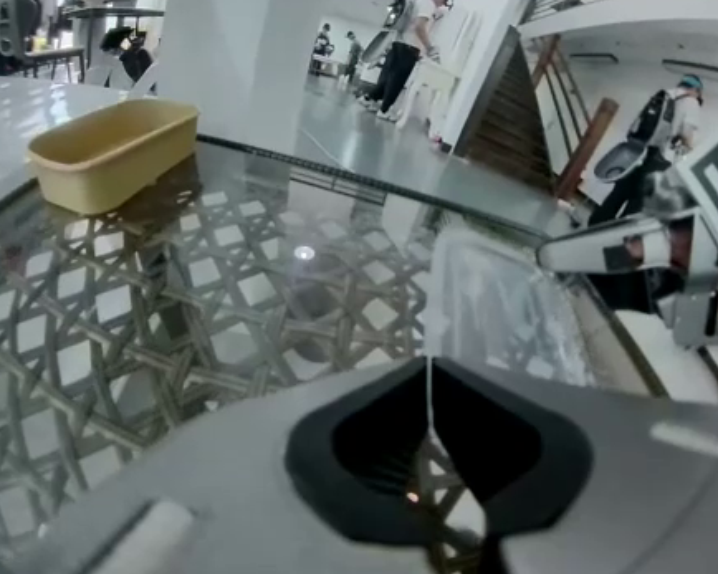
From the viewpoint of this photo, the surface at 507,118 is 2.2 metres away.
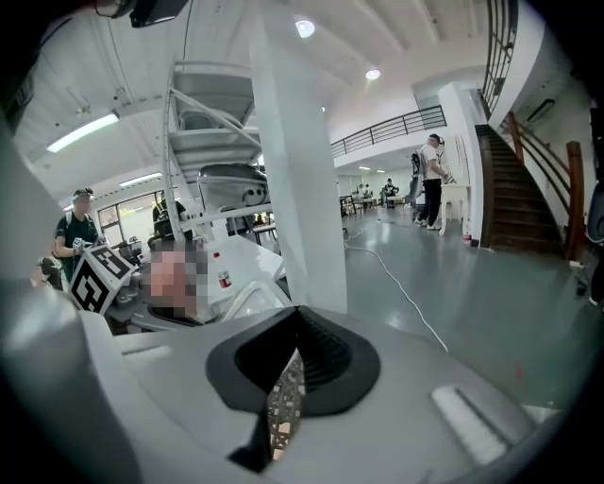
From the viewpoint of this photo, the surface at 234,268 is 1.0 metres away.
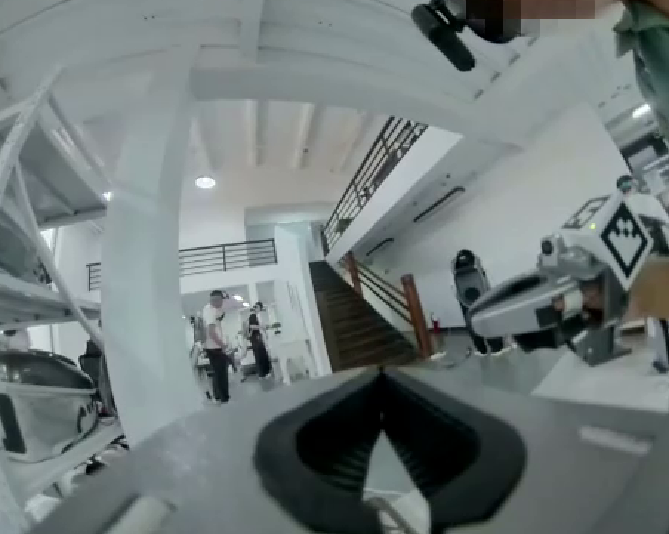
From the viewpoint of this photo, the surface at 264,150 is 6.1 metres away.
